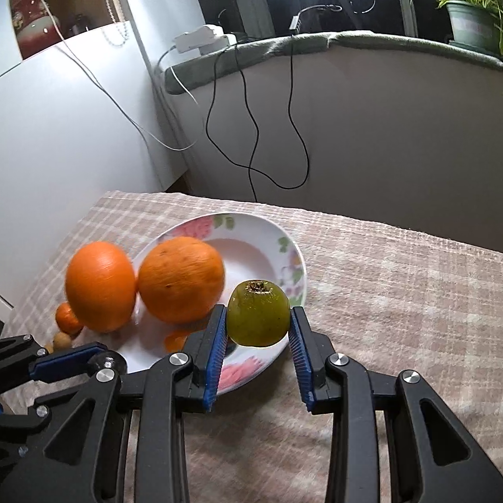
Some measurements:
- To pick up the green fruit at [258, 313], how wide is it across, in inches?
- 1.2 inches
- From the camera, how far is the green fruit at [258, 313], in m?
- 0.107 metres
